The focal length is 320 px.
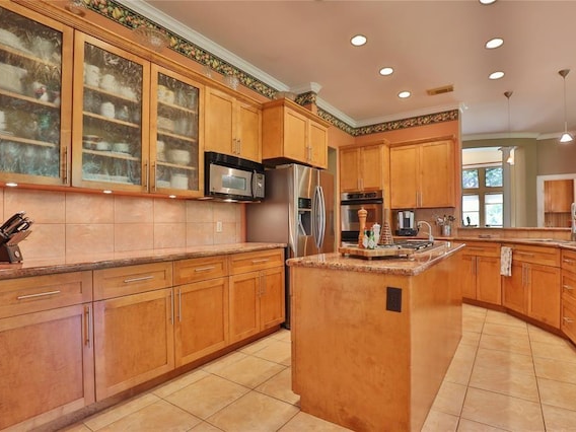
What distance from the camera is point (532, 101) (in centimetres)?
485

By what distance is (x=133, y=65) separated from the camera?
2349 mm

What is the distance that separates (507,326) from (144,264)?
3.65m

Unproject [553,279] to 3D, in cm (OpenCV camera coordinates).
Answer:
(266, 64, 306)

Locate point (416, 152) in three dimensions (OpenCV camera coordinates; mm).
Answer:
(2069, -1020, 5009)

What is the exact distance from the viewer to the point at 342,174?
17.7 feet

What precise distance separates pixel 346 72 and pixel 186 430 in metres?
3.80

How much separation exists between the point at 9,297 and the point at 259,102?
2.65m

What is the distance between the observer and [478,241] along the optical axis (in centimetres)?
402

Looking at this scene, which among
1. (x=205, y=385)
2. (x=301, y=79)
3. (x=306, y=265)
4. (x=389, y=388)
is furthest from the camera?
(x=301, y=79)

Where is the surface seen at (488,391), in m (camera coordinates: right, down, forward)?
(1.32, 1.16, 2.03)

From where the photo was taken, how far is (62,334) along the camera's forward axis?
1.71 m

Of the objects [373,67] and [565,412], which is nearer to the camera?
[565,412]

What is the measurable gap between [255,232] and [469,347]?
235 cm

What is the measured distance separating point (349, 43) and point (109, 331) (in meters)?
3.22

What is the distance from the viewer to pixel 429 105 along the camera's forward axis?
496cm

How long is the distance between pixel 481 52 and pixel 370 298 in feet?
10.5

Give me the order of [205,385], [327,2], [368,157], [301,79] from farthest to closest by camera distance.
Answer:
[368,157], [301,79], [327,2], [205,385]

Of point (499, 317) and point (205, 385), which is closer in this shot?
point (205, 385)

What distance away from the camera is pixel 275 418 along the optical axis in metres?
1.82

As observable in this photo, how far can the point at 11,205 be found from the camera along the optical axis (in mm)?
1975

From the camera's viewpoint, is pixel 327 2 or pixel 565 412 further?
pixel 327 2

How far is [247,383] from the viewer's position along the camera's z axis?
2.21 metres
